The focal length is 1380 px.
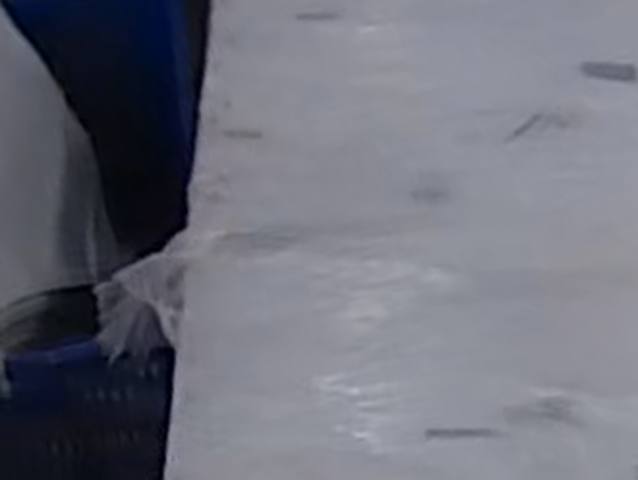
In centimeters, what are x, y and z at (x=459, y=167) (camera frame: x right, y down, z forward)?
(11.5, -6.0, 112.8)

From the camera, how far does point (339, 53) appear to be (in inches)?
48.41

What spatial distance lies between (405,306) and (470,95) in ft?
0.766

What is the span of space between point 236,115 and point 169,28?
19.88 inches

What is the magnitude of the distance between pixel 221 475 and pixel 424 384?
0.525 ft

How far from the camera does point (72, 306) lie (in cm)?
141.0

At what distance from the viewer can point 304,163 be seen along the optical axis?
112.6 cm

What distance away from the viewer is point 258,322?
3.402ft

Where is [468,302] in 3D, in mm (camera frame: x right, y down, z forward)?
(115, 48, 1050)

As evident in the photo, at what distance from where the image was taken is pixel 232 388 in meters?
1.005

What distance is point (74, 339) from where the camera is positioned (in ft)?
4.419

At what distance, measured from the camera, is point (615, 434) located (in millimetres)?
973

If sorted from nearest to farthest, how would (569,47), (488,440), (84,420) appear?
1. (488,440)
2. (569,47)
3. (84,420)

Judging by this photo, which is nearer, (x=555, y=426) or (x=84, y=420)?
(x=555, y=426)

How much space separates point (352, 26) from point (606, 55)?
0.751ft

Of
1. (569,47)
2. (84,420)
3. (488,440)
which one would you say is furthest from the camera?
(84,420)

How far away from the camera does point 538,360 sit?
1.010 metres

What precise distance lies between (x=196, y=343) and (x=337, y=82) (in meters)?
0.293

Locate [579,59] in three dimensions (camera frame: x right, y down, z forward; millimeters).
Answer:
(232, -161, 1215)

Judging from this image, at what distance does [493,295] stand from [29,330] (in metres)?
0.512

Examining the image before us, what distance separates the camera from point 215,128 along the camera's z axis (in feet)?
3.831

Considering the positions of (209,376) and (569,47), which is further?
(569,47)
